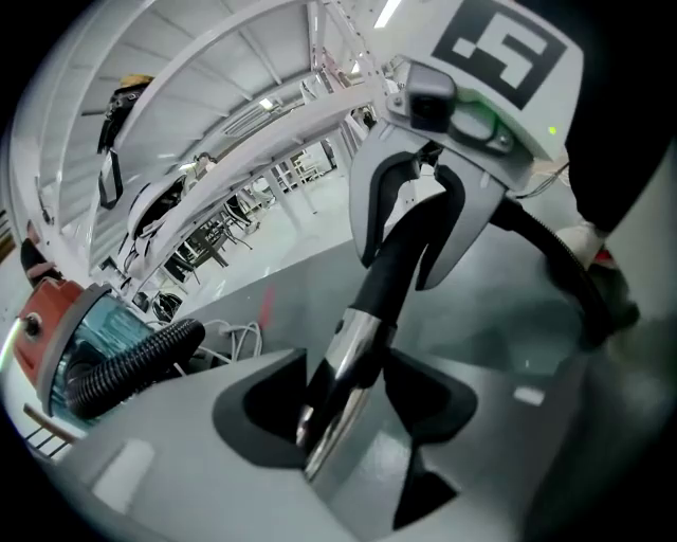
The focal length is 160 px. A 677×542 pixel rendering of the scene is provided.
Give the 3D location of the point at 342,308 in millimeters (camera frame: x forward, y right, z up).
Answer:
(308, 1, -75)

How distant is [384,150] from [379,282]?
0.292 ft

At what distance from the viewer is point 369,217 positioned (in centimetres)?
11.3

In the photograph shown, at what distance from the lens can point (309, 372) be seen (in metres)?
0.239

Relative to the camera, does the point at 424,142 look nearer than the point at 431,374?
No

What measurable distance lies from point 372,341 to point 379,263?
50 millimetres

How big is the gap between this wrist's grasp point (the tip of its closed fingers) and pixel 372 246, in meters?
0.075

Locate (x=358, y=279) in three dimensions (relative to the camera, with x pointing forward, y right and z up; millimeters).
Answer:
(345, 36, -21)

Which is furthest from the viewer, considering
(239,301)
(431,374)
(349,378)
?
(239,301)

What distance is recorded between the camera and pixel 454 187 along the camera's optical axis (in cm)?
8.1

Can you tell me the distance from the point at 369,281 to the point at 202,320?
2.305 feet

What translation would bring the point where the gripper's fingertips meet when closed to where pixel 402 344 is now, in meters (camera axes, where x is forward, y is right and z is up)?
(0.111, 0.084, -0.059)

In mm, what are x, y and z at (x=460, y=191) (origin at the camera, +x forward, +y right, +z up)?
(80, 74, 50)

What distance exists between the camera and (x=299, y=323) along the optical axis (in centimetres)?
32.0

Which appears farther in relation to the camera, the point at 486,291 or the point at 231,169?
the point at 231,169

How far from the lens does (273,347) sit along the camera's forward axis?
0.298 metres

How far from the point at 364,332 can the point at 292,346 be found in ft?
0.838

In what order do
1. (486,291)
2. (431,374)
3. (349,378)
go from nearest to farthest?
(431,374), (349,378), (486,291)

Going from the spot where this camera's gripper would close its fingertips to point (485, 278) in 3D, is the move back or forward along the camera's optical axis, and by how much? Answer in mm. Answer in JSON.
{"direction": "forward", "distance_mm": 120}

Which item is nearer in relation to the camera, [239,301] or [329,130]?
[239,301]

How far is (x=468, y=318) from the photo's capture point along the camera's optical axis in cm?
20.4

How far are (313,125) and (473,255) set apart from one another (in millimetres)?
460

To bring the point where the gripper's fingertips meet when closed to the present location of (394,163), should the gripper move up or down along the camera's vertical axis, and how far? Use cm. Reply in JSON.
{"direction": "up", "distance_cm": 12.5}

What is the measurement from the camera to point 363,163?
0.101 meters

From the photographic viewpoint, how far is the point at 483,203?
0.074m

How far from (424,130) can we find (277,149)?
84.0 centimetres

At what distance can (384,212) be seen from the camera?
0.118 m
